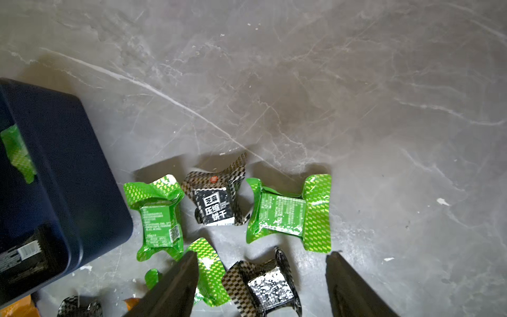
Question: If I tell a helper to swap the green packet located at (291, 214) with the patterned black packet located at (210, 189), in which direction would they carry the green packet located at (291, 214) across the image, right or left?
Answer: left

Question: From the camera's view, which side of the patterned black packet located at (210, 189) should I push, right or left, to slide it away from the green packet located at (291, 214)?
Answer: right

